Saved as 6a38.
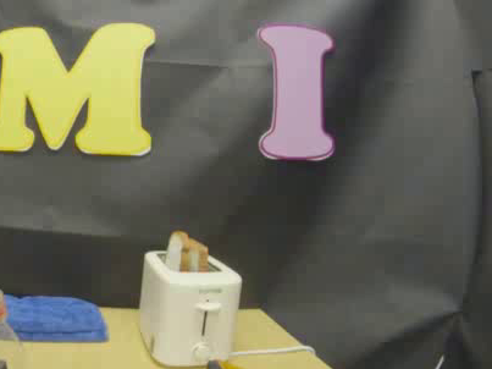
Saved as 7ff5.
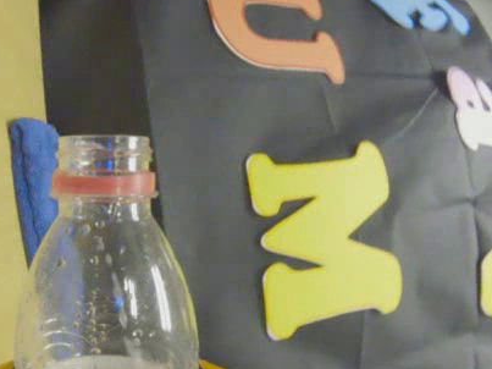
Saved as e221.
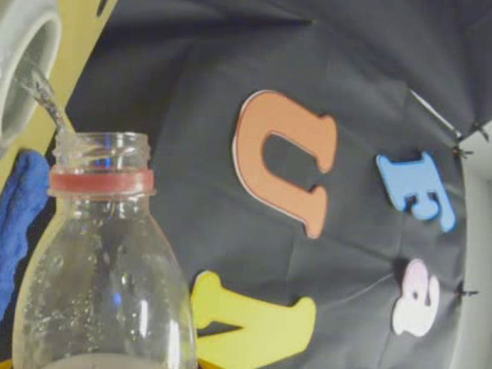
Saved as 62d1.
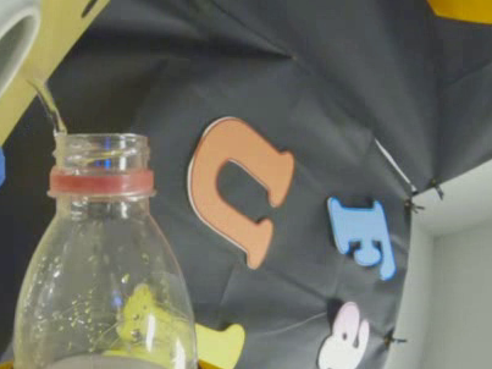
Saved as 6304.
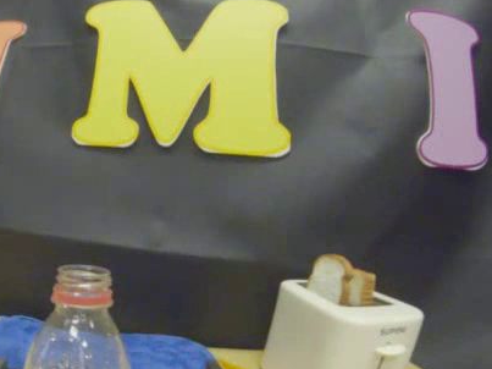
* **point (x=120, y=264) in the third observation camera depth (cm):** 11
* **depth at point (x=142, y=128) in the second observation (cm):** 68
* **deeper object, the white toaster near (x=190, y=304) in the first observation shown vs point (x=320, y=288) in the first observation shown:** point (x=320, y=288) in the first observation shown
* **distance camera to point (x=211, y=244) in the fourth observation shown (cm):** 86
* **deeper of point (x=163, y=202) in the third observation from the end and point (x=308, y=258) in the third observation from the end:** point (x=308, y=258) in the third observation from the end
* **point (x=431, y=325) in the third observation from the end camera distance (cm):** 111
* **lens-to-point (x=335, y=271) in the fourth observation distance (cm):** 115
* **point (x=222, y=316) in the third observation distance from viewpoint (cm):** 73
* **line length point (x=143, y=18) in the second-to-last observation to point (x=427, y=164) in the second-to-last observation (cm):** 125
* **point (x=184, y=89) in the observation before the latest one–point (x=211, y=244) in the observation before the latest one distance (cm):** 41
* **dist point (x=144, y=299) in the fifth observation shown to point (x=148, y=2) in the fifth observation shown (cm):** 60
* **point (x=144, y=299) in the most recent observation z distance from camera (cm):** 61
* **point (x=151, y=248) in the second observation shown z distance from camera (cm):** 11
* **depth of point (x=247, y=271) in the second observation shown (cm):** 68
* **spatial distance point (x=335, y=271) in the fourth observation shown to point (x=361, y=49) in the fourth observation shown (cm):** 74
